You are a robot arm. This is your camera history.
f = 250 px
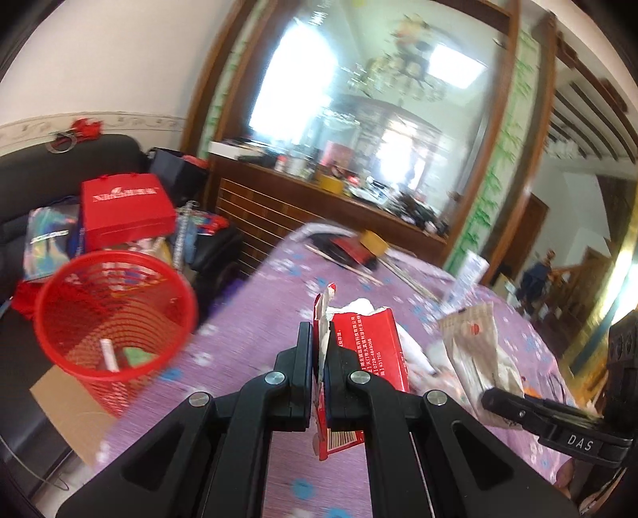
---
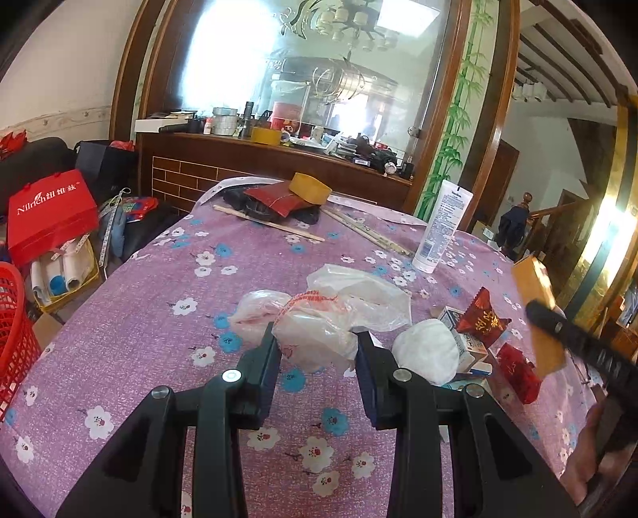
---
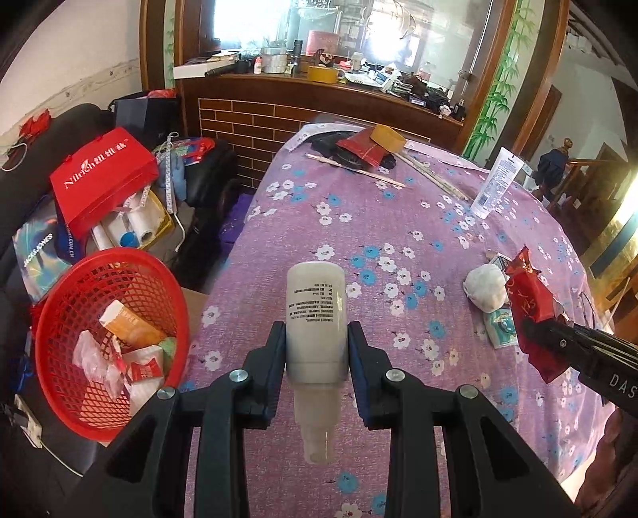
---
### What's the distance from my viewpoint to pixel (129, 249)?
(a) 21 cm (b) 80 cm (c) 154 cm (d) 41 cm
(a)

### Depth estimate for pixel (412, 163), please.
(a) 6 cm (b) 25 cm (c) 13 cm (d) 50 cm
(d)

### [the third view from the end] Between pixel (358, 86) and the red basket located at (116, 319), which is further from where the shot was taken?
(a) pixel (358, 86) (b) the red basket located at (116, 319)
(a)

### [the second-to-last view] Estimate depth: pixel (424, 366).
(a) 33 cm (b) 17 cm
(b)

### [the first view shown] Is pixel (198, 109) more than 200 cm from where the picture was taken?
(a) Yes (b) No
(b)

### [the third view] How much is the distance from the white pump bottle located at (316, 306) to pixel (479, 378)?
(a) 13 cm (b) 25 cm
(b)

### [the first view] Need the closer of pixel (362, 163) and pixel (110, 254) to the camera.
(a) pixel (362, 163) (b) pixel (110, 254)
(b)

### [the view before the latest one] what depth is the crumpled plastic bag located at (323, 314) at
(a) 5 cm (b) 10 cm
(b)

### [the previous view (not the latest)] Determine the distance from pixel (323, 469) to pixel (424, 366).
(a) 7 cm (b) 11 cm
(b)

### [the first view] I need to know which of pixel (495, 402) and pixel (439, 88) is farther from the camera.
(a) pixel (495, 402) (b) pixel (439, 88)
(b)

